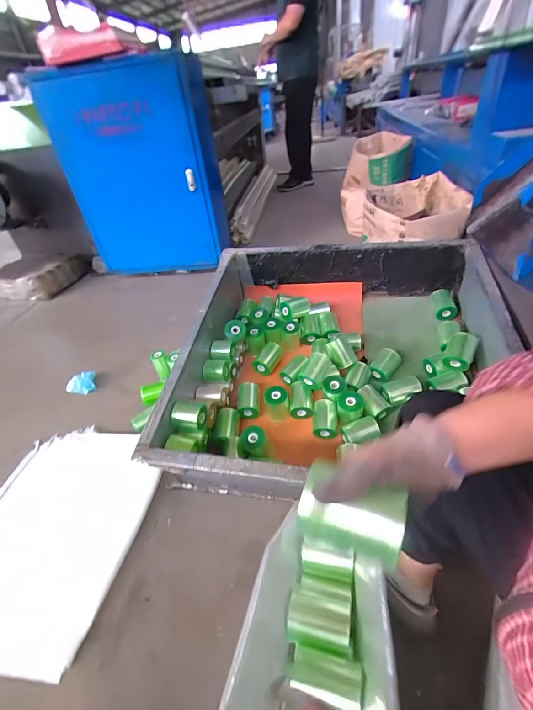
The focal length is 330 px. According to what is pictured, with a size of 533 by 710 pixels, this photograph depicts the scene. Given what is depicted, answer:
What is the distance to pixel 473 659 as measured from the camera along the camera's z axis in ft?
1.702

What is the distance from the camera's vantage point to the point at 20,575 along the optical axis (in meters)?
0.700

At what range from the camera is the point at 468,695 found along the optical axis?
496 millimetres

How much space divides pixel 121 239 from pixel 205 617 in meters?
1.515

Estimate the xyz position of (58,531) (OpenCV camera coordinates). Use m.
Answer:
(-0.483, 0.410, 0.766)

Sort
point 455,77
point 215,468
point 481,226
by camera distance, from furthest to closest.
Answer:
point 455,77 → point 481,226 → point 215,468

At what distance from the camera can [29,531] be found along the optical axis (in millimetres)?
768

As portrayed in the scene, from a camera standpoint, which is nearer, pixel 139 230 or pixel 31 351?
pixel 31 351

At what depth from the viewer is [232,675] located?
0.352 m

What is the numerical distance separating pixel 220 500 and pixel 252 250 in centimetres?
78.2

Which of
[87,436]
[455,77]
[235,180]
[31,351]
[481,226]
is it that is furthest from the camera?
[235,180]

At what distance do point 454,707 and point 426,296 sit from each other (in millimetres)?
1011

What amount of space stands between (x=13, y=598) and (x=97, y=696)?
0.279 meters

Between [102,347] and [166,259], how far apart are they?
1.956ft

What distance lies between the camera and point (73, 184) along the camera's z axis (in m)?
1.411

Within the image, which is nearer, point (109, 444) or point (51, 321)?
point (109, 444)

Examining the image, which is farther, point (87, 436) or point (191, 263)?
point (191, 263)

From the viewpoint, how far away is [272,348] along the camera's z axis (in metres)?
1.017

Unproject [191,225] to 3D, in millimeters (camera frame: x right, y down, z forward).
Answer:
(-349, -599, 1527)

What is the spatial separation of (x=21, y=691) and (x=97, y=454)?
45.6cm

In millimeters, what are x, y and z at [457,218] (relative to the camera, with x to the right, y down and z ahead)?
(592, -424, 1019)

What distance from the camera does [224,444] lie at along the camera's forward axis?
2.655ft

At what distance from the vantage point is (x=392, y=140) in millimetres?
2005
